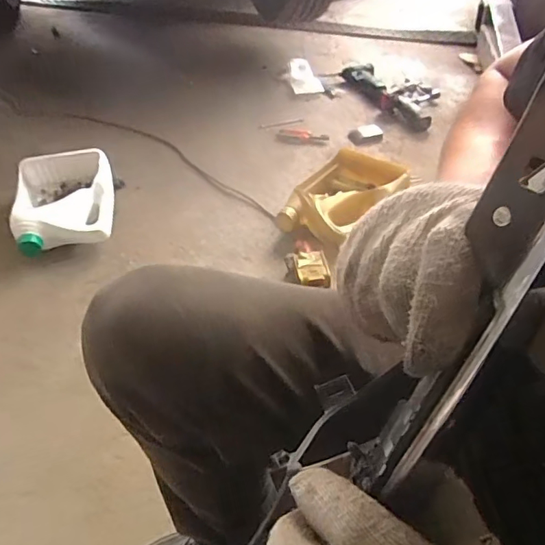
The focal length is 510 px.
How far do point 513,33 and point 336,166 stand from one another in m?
0.884

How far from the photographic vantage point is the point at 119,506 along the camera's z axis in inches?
28.15

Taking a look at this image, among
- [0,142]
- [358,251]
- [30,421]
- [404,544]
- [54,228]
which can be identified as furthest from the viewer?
[0,142]

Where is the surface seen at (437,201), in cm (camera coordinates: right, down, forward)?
(7.1, -3.1, 21.5)

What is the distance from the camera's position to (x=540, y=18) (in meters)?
1.873

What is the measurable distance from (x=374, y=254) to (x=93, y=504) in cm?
66.8

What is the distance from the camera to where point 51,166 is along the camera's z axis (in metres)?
1.275

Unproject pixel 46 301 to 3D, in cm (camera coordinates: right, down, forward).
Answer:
(-45.8, 5.8, 105.5)

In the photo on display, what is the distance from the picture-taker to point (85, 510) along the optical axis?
28.33 inches

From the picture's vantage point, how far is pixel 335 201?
1.103 m

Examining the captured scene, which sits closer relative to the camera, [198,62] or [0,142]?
[0,142]

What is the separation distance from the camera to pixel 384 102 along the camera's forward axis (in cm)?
157.2

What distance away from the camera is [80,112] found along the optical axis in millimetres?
1608

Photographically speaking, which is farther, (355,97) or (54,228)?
(355,97)

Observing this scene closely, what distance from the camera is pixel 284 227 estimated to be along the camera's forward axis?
1.143 m

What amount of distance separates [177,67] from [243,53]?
0.290 m

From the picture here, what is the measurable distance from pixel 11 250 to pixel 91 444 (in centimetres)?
58.3

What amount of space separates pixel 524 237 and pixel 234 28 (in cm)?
227.1

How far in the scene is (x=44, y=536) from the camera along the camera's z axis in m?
0.701

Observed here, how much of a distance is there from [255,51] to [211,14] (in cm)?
41.8

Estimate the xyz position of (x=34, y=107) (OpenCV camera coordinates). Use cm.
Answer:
(-72.1, -50.3, 158.3)

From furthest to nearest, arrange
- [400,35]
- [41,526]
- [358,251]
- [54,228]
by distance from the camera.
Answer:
[400,35]
[54,228]
[41,526]
[358,251]

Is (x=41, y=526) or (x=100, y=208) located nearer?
(x=41, y=526)
